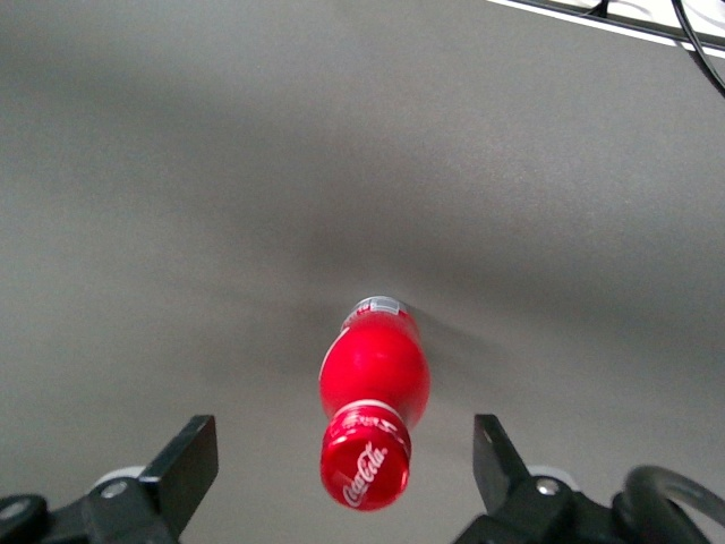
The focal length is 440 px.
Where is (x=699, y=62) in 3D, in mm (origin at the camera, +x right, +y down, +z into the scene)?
(219, -139, 286)

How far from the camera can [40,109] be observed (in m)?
0.30

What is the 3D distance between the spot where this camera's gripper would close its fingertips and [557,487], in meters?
0.08

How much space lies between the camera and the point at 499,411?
309 mm

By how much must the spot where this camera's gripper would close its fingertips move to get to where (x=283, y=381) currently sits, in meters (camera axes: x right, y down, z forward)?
(-0.050, 0.024, 0.157)

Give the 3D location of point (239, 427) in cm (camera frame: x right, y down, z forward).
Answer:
(-9.3, 11.3, 31.6)

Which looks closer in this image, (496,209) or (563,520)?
(563,520)

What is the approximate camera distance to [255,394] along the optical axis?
313 millimetres

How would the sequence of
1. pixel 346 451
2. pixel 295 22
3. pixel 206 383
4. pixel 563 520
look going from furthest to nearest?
pixel 206 383, pixel 295 22, pixel 346 451, pixel 563 520

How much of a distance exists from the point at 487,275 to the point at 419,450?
0.440 ft

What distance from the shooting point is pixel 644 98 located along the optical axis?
11.35 inches

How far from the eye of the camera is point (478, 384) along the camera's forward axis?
308 millimetres

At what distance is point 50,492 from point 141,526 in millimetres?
334

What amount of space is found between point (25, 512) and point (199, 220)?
234 mm

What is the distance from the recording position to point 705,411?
0.30 m

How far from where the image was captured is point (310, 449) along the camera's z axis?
315mm

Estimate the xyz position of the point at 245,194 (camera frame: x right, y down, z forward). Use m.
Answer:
(-0.085, -0.054, 0.302)

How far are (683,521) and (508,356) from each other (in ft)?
0.74

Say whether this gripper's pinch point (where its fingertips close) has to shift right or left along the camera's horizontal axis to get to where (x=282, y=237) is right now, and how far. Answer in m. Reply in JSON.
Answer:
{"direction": "left", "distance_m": 0.049}

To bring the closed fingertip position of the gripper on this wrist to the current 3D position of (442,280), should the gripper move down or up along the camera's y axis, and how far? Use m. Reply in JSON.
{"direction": "up", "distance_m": 0.048}

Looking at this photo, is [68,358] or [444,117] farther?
[68,358]

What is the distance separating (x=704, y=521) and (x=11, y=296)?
0.53 m

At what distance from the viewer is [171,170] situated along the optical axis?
0.991 feet

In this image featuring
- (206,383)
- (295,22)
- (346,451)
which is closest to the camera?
(346,451)

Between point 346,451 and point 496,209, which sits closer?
point 346,451

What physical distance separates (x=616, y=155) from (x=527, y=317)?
12.5 centimetres

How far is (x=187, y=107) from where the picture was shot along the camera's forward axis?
0.30 m
